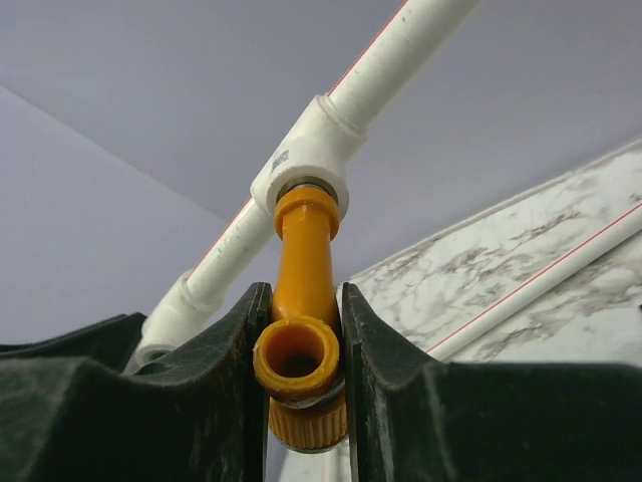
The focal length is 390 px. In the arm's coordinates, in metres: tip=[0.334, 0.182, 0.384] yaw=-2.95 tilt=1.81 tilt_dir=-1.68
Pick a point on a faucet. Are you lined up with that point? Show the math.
Faucet: at (302, 256)
Where the gripper would land if lowered vertically: below the image
Gap right in the image ≈ 0.014 m
Gap up in the image ≈ -0.005 m, ignoring height (the point only appears above the landing spot because of the viewpoint)
Image right, in the arm's axes = (cos(yaw), sin(yaw)) = (cos(-2.95), sin(-2.95)) = (-0.982, -0.190)
Image up, in the arm's axes = (-sin(yaw), cos(yaw)) = (0.190, -0.982)
Move = gap right × image right + gap up × image up = 0.014 × (-0.982, -0.190) + (-0.005) × (0.190, -0.982) = (-0.015, 0.002) m
Goal = tip + move = (0.334, 0.182) + (-0.015, 0.002) = (0.319, 0.184) m
Length of the move = √((-0.015)² + 0.002²) = 0.015 m
Lined up (within 0.02 m)? 0.015 < 0.02, so yes
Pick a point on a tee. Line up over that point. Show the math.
Tee: at (303, 167)
Where the gripper would land if lowered vertically: below the image
Gap right in the image ≈ 0.028 m
Gap up in the image ≈ 0.038 m
Image right, in the arm's axes = (cos(yaw), sin(yaw)) = (cos(-2.95), sin(-2.95)) = (-0.982, -0.190)
Image up, in the arm's axes = (-sin(yaw), cos(yaw)) = (0.190, -0.982)
Move = gap right × image right + gap up × image up = 0.028 × (-0.982, -0.190) + 0.038 × (0.190, -0.982) = (-0.020, -0.043) m
Goal = tip + move = (0.334, 0.182) + (-0.020, -0.043) = (0.314, 0.139) m
Length of the move = √((-0.020)² + (-0.043)²) = 0.047 m
Lined up before moving (within 0.02 m)? 0.047 ≥ 0.02, so no
